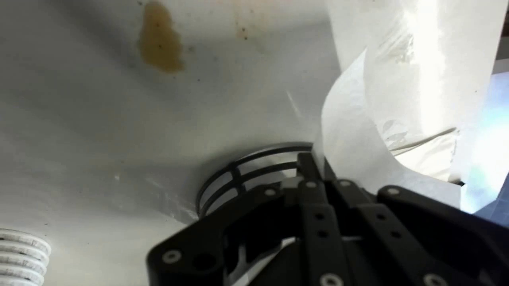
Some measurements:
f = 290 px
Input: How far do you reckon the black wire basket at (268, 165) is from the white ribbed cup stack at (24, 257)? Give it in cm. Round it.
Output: 23cm.
